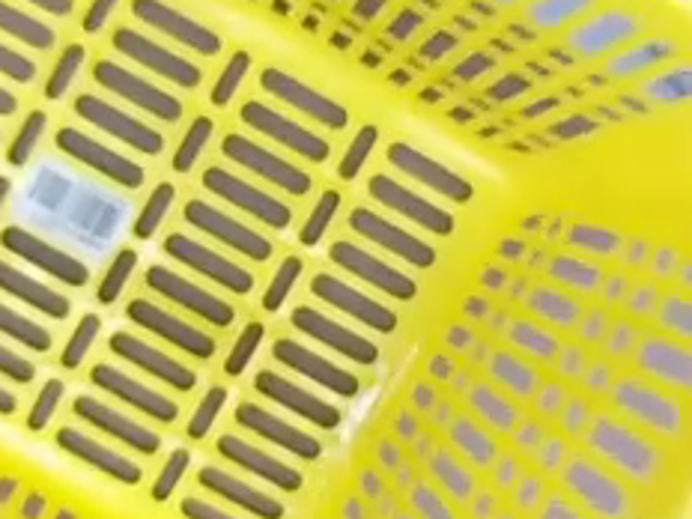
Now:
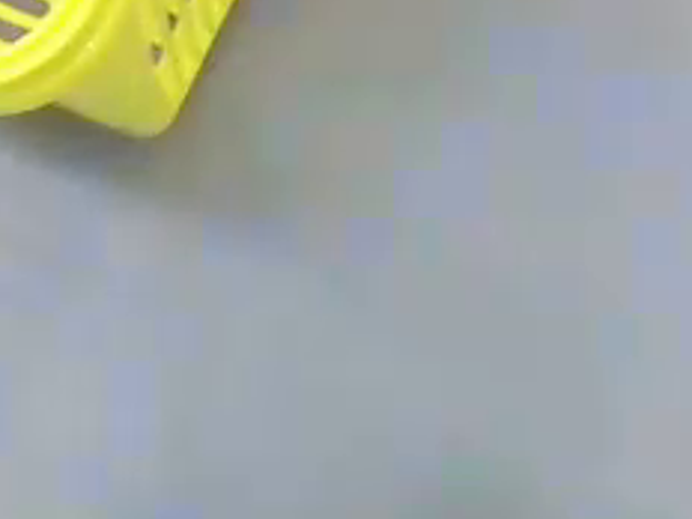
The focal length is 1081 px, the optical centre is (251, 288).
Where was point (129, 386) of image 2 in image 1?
out of view
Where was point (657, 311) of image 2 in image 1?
out of view
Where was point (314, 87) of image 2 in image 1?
out of view
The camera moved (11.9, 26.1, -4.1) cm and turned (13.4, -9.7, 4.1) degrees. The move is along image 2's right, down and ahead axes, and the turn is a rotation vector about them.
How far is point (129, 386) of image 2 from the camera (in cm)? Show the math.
Same point in image 1: out of view, so can't triangulate
Estimated depth: about 39.7 cm
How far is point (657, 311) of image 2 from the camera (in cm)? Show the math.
Same point in image 1: out of view, so can't triangulate
Estimated depth: about 37.4 cm
